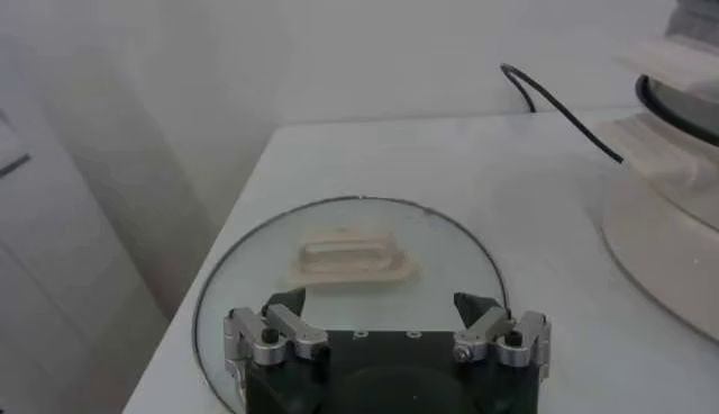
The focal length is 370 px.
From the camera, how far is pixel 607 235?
377 mm

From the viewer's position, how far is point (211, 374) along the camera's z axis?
0.289 meters

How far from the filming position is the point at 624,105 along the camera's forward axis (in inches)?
25.03

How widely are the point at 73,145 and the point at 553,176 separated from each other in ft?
2.721

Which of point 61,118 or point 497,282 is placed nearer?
point 497,282

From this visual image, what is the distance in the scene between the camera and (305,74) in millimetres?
613

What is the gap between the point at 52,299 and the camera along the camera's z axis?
0.519 meters

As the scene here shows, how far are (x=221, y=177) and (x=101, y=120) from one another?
0.228 meters

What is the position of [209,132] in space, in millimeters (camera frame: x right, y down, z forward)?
(-278, -139, 673)

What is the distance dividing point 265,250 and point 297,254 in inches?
3.49

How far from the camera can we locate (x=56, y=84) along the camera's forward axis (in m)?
0.627

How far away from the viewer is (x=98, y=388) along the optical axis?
1.930ft

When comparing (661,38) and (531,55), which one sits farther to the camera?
(531,55)

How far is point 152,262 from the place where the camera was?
34.18 inches

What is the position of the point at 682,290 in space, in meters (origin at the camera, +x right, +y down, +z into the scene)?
(0.257, 0.065, 0.292)

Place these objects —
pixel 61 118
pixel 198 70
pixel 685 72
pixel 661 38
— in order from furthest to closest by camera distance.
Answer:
pixel 61 118
pixel 198 70
pixel 661 38
pixel 685 72

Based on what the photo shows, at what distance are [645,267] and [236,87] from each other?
0.610 metres
